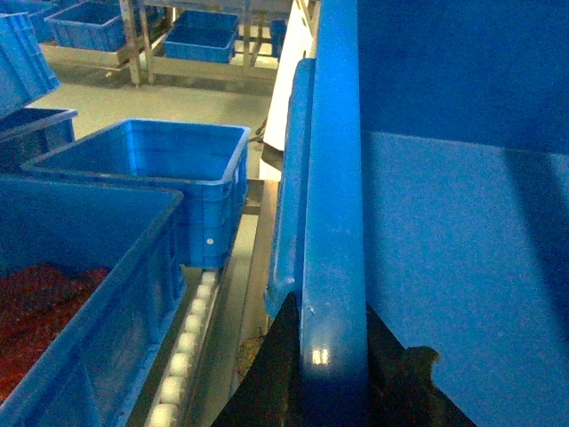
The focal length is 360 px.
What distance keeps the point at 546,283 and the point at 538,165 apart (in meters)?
0.111

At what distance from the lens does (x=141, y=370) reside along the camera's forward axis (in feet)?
1.404

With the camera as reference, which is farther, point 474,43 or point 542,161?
point 542,161

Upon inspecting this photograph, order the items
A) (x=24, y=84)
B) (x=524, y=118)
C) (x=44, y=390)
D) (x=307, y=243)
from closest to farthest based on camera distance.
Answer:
1. (x=307, y=243)
2. (x=44, y=390)
3. (x=524, y=118)
4. (x=24, y=84)

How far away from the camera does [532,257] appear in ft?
0.921

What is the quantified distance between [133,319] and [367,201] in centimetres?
27.9

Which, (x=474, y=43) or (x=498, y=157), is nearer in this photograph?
(x=474, y=43)

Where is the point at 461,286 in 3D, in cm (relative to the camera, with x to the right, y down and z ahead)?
(12.1, 4.7, 25.9)

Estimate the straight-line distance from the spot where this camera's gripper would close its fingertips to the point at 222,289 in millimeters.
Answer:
575

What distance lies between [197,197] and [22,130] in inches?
18.98

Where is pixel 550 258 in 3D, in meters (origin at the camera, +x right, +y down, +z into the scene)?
(0.204, 0.030, 0.285)

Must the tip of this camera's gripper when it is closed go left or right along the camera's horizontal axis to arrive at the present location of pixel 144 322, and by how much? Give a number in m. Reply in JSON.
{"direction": "left", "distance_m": 0.187}

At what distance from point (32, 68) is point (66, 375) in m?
0.794

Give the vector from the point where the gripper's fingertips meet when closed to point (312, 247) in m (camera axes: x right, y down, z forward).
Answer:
(-0.004, -0.016, -0.013)

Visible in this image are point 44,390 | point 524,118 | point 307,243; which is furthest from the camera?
point 524,118

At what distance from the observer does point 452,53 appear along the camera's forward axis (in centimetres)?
25.8

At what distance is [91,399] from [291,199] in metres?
0.306

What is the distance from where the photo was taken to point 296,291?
87mm

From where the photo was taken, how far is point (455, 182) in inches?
11.72

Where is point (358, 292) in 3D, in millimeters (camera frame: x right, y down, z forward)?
(15, 16, 81)

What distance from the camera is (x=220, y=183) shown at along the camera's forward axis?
55.7cm

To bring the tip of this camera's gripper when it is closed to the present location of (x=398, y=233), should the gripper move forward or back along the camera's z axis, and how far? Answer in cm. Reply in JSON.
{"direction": "forward", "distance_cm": 17.9}

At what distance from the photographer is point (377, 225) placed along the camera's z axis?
28.4 cm

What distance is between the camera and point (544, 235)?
0.292 m

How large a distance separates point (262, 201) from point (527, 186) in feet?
2.042

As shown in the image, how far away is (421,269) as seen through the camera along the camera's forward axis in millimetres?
264

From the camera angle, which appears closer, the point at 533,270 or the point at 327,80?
the point at 327,80
